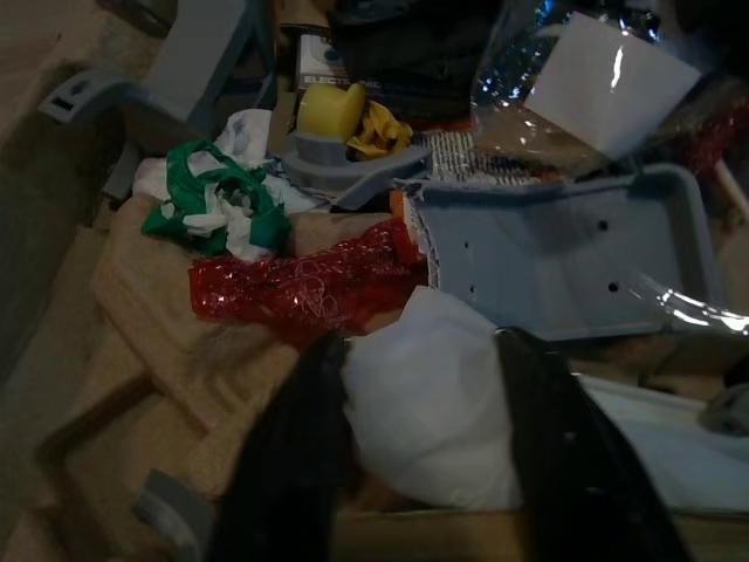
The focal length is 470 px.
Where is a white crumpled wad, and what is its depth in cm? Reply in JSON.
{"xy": [434, 404], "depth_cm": 9.4}
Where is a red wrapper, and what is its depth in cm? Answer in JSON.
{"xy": [300, 287], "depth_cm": 14.2}
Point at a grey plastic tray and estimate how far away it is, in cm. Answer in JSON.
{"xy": [562, 264], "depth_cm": 14.7}
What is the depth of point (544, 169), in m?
0.165
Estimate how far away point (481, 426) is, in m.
0.092
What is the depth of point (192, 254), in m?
0.154
